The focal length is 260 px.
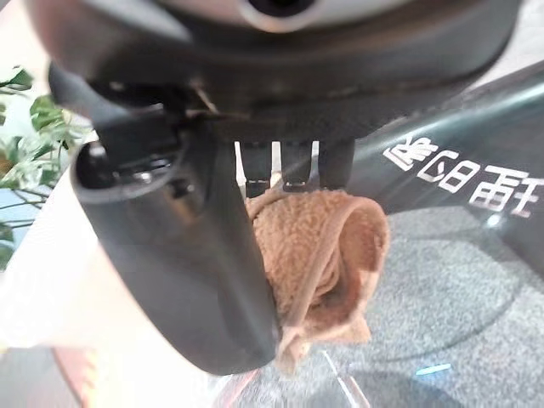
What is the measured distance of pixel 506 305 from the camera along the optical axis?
0.357ft

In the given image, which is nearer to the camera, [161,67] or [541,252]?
[161,67]

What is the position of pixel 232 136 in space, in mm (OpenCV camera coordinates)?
(-9, -18, 62)

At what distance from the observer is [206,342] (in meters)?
0.074

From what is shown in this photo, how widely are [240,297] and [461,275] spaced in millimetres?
112

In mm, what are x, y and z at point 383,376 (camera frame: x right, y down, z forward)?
(53, 77, 120)

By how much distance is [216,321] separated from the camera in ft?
0.227

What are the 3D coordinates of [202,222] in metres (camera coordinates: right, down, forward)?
(-0.014, 0.002, 0.054)

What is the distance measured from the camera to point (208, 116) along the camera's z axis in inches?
2.17

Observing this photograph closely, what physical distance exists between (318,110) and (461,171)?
12.9 cm

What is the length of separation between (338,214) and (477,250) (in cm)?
8.2

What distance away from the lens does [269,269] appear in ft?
0.303

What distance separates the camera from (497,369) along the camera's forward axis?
0.101 meters

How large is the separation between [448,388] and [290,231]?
3.73 inches

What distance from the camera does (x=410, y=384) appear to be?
114mm

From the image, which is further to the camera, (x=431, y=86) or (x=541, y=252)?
(x=541, y=252)

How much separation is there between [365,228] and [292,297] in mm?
41

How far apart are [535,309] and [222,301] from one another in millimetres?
128

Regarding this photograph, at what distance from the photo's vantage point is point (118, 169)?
5.5 cm

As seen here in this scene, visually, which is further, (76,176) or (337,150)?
(337,150)

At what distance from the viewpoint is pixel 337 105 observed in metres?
0.054
